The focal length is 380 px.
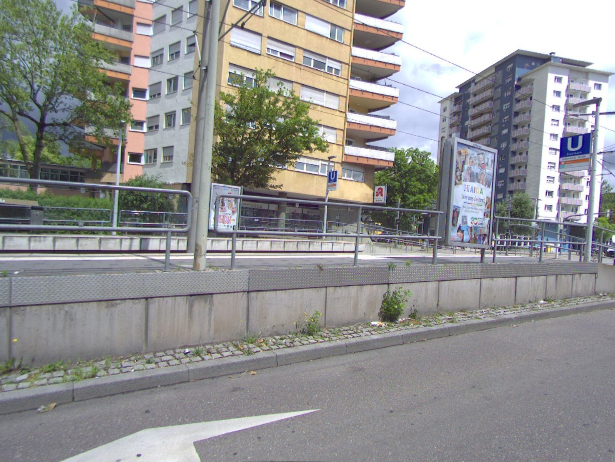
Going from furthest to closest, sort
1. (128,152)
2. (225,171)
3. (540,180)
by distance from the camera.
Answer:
1. (540,180)
2. (128,152)
3. (225,171)

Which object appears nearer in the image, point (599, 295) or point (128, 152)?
point (599, 295)

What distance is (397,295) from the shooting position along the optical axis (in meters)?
6.09

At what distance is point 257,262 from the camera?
5.42 metres

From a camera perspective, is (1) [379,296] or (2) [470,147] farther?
(2) [470,147]

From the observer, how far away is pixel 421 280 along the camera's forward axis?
6.45 m

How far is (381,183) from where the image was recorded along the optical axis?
113ft

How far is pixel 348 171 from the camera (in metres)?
35.7

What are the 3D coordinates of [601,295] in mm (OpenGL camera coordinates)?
(7018, -1489, -9357)

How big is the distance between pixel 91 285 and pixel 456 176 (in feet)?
20.0

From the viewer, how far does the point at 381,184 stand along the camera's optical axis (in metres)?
34.4

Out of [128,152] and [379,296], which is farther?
[128,152]

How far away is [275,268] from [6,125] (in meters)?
34.5

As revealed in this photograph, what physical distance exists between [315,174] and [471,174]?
81.9 ft

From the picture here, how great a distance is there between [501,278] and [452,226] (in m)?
1.75

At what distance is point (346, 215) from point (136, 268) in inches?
1244

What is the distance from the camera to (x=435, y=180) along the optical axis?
6952 millimetres

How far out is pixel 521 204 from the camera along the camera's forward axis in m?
62.6

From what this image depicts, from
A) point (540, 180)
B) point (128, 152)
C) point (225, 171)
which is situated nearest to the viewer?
point (225, 171)

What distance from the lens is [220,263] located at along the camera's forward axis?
5.15m

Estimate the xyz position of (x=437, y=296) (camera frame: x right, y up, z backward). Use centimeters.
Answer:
(227, -109, -669)

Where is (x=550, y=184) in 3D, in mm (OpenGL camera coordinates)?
(49033, 9089, -78992)

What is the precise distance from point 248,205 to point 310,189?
5.75 metres
